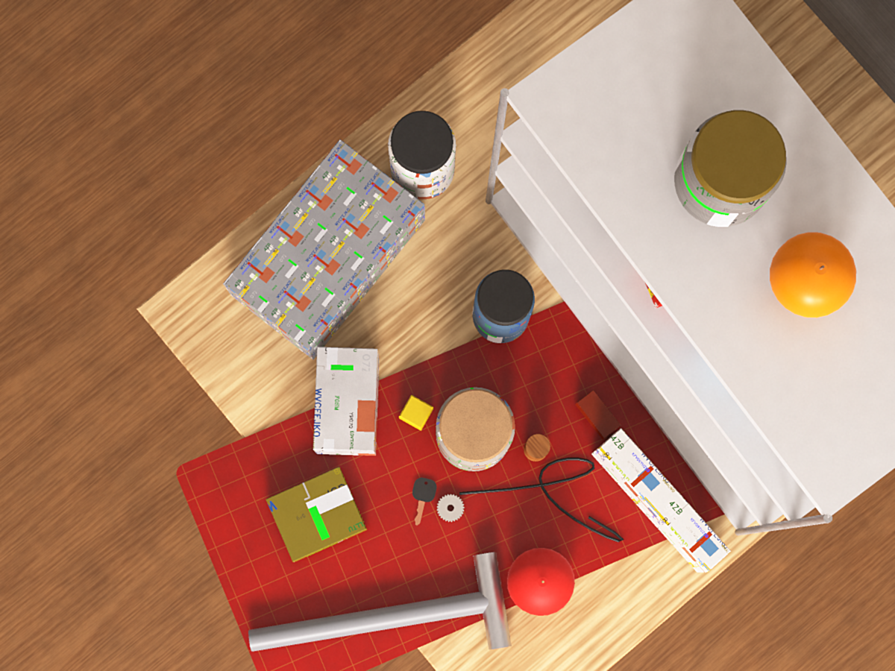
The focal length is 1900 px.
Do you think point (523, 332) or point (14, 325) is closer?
point (523, 332)

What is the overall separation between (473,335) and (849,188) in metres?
0.621

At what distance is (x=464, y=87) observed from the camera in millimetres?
2308

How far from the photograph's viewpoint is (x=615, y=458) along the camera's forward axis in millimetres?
2162

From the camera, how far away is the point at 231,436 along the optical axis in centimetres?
306.0

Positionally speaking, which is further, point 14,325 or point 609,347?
point 14,325

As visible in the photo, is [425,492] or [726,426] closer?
[726,426]

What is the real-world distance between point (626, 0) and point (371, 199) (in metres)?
0.418

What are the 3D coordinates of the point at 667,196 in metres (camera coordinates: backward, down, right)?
(-1.769, -0.130, 0.205)

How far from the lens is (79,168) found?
10.216 feet

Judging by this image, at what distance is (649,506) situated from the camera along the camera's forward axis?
215.6 centimetres

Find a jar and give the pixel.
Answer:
[422, 153]

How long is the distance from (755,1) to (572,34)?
0.229 meters

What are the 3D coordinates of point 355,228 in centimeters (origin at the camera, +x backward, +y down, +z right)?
(-218.6, -12.3, -10.6)

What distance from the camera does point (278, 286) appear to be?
2.177 m

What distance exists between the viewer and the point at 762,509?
2.065 metres

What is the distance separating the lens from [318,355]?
2183 mm

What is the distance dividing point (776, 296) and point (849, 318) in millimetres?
83
